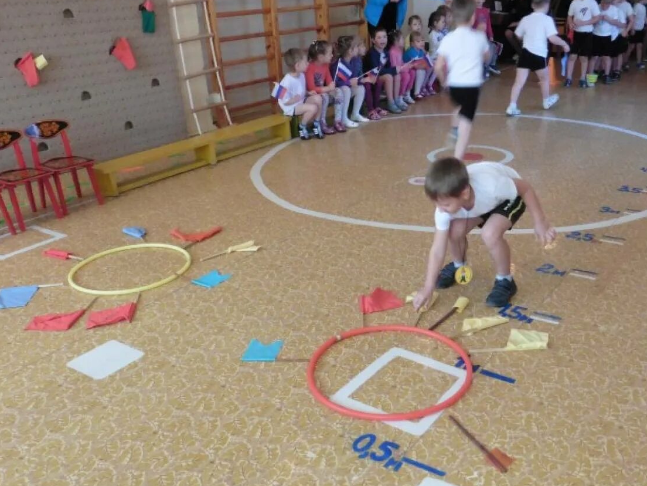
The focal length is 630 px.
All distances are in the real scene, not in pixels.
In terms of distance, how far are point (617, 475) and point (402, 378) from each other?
2.72 feet

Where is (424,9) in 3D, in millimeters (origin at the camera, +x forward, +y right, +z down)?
(9374, 1514, -3510)

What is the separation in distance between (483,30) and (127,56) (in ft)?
17.2

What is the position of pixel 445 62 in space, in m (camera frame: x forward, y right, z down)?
(5.02, 0.98, -1.45)

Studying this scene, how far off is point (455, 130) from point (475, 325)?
296cm

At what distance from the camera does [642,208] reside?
4007mm

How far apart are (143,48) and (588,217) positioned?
4.35 metres

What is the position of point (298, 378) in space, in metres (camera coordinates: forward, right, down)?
(2.51, -0.10, 0.54)

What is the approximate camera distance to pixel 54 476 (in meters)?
2.09

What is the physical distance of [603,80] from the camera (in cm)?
848

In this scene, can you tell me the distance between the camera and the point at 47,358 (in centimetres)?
277

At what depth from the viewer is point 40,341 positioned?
2.91 metres

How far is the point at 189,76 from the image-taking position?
6431 mm

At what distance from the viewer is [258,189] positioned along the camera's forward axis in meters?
4.89

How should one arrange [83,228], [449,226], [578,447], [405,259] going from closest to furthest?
[578,447]
[449,226]
[405,259]
[83,228]

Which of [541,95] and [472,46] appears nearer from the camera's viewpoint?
[472,46]

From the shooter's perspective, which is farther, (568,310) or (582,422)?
(568,310)

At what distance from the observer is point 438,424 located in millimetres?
2190

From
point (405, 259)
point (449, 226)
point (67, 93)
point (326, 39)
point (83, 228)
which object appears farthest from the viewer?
point (326, 39)

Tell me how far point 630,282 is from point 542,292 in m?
0.45

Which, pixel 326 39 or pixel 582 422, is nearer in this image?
pixel 582 422

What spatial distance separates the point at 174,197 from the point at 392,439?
3.21 m

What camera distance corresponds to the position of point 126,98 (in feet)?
19.7
